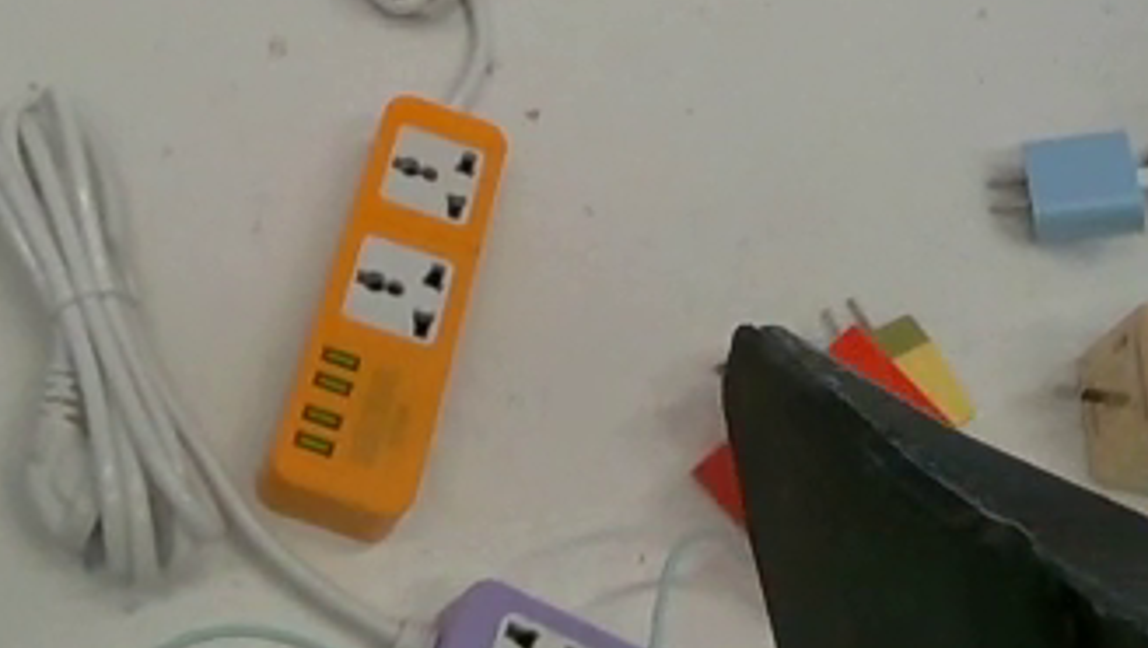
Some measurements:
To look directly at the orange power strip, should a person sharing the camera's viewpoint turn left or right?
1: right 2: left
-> 2
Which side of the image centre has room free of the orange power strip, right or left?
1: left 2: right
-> 2
